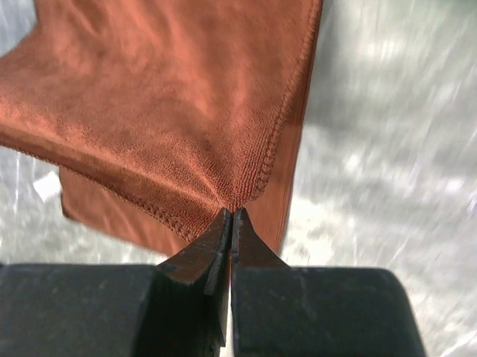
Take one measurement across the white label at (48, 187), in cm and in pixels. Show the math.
True span ≈ 2.9 cm
Edges: (43, 177), (54, 196)
Span in pixels = √((54 - 43)² + (196 - 177)²) = 22 px
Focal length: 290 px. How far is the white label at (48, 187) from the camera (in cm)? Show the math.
Depth = focal length × true span / span in pixels = 290 × 2.9 / 22 = 38.2 cm
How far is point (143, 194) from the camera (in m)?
0.19
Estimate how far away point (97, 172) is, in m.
0.21
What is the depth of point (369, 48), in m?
0.20
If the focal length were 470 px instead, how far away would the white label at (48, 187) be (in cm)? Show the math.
Depth = focal length × true span / span in pixels = 470 × 2.9 / 22 = 62.0 cm
